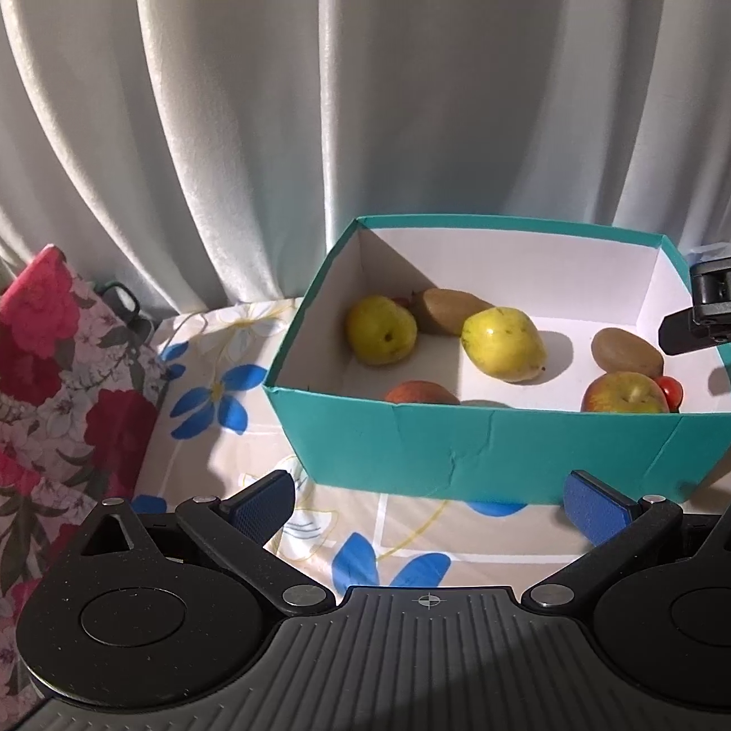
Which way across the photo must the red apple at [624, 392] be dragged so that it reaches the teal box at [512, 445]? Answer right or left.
Left.

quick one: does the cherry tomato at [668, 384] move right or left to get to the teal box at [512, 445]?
Left.

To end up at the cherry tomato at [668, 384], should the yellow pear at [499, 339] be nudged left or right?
Right.

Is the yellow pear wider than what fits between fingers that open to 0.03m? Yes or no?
Yes.

